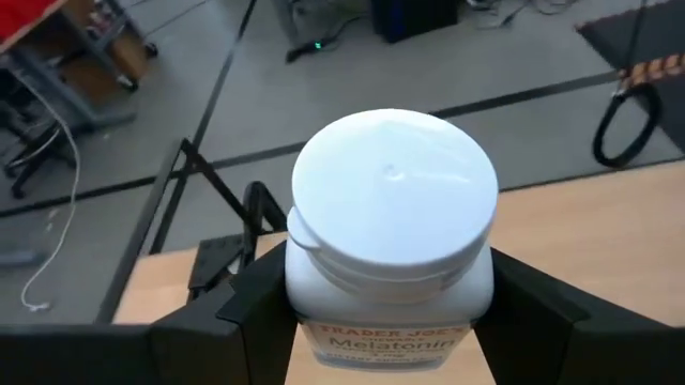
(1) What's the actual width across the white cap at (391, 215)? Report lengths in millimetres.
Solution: 37 mm
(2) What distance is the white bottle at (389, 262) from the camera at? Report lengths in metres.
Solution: 0.059 m
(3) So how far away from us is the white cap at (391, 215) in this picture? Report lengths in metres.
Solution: 0.063 m
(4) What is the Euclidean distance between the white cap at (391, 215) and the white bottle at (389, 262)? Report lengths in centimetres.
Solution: 0.9 cm
